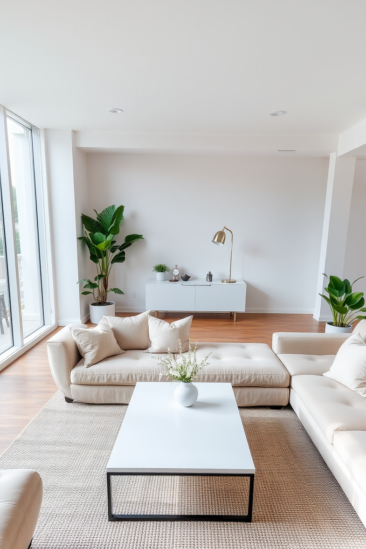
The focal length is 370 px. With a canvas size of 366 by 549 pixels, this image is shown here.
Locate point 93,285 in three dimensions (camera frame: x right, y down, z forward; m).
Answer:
(-1.33, 0.17, 5.56)

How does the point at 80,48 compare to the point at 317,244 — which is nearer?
the point at 80,48

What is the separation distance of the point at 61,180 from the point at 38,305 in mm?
1756

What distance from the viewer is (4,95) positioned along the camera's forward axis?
12.6 feet

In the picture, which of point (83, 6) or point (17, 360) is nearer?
point (83, 6)

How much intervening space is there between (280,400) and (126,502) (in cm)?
148

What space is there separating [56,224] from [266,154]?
3289 millimetres

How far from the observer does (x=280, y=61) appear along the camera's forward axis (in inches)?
115

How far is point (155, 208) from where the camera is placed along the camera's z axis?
20.1 feet

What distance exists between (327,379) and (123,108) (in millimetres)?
3465

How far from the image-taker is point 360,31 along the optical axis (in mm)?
2460

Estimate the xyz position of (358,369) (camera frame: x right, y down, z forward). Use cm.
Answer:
(121, 65, 251)

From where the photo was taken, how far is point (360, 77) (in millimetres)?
3163

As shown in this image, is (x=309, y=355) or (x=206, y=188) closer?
(x=309, y=355)

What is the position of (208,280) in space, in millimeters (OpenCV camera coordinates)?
(408, 103, 6052)

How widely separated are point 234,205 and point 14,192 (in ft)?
10.6

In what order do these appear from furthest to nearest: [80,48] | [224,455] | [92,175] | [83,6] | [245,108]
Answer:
[92,175] → [245,108] → [80,48] → [83,6] → [224,455]

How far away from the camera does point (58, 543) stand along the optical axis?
1717 millimetres

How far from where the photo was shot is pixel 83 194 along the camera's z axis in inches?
231

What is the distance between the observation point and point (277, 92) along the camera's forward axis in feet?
11.8

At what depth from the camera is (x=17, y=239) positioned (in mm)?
4561

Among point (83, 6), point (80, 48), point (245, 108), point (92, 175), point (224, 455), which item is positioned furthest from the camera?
point (92, 175)

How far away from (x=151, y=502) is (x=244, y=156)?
17.1 feet
